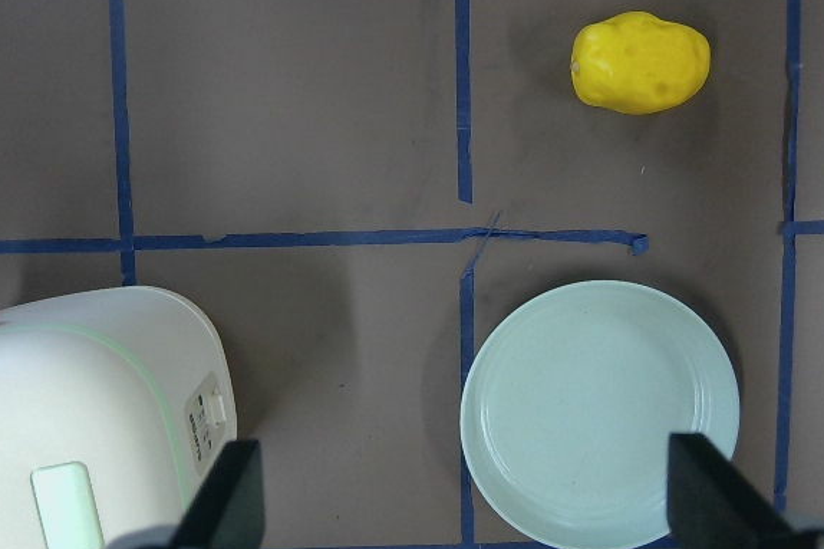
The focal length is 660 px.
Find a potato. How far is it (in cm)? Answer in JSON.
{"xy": [640, 63], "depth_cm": 41.9}
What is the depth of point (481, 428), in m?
0.478
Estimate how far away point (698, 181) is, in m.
0.481
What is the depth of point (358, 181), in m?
0.477
